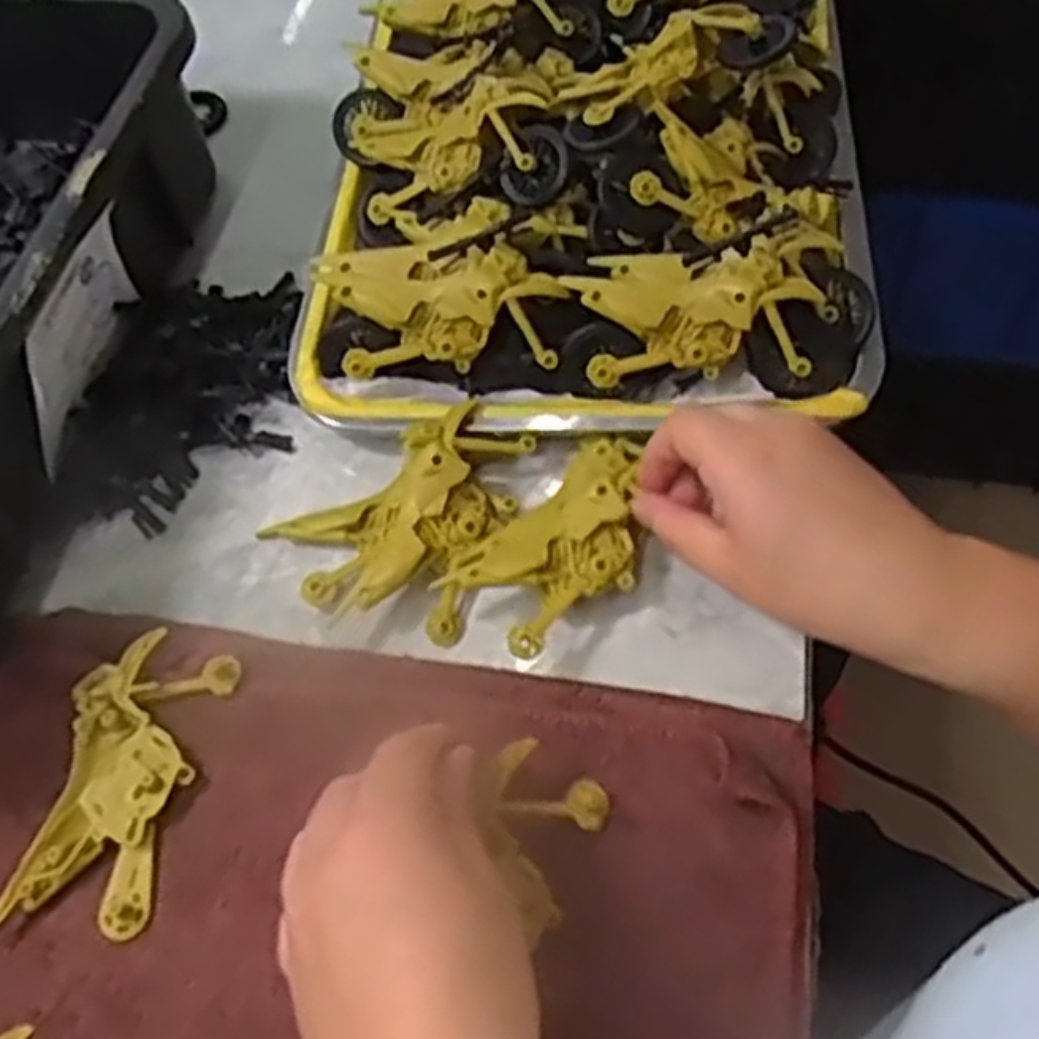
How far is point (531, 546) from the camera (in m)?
0.422
